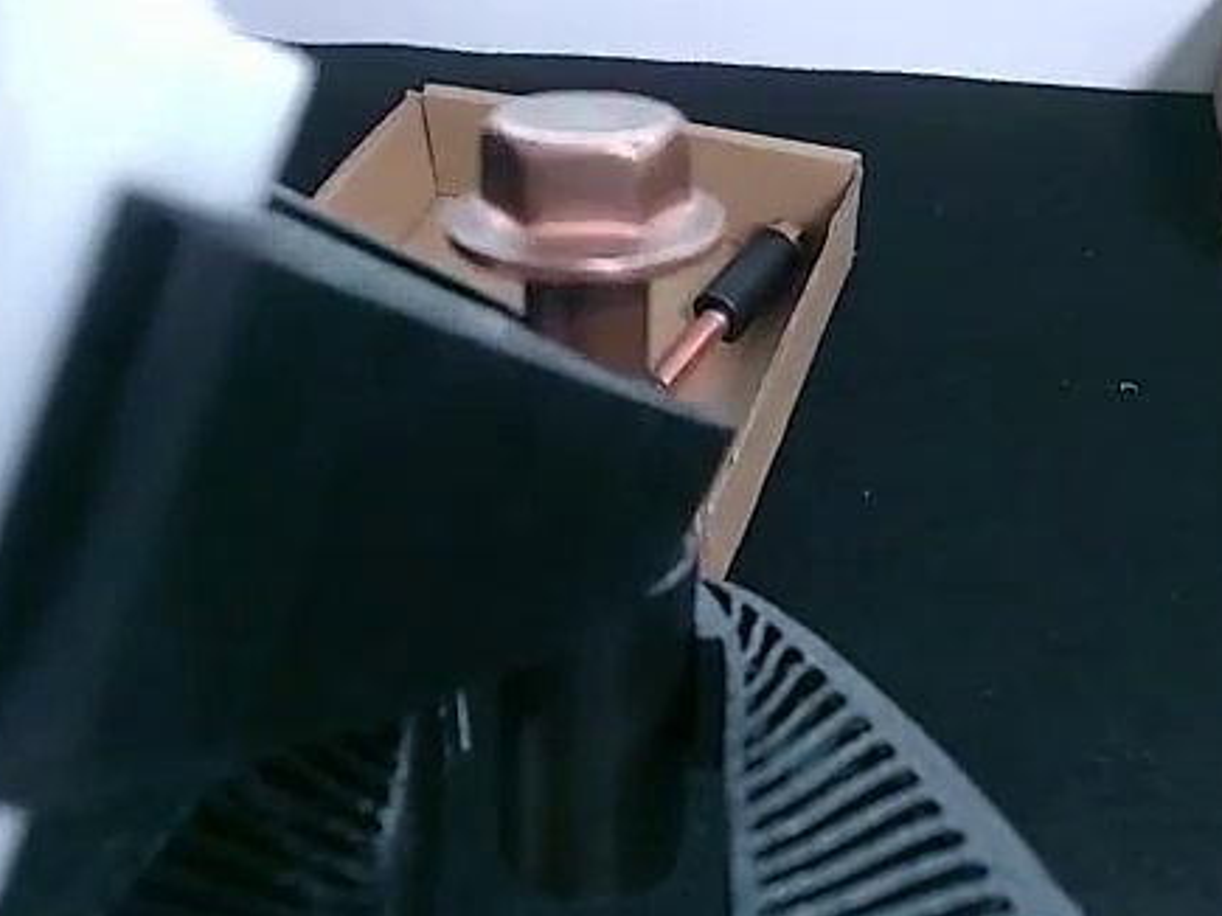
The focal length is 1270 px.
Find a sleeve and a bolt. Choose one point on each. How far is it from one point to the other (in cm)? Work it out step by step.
Sleeve: pixel (591, 779), depth ≈ 12.0 cm
Bolt: pixel (574, 195), depth ≈ 9.8 cm
Difference across the image ≈ 5.2 cm
Depth difference = 12.0 - 9.8 = 2.2 cm
Total distance = √(difference across the image² + depth difference²) = √(5.2² + 2.2²) = 5.6 cm
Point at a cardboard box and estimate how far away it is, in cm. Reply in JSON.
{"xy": [787, 372], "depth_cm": 36.6}
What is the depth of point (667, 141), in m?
0.099
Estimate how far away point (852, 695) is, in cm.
10.7
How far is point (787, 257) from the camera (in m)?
0.399
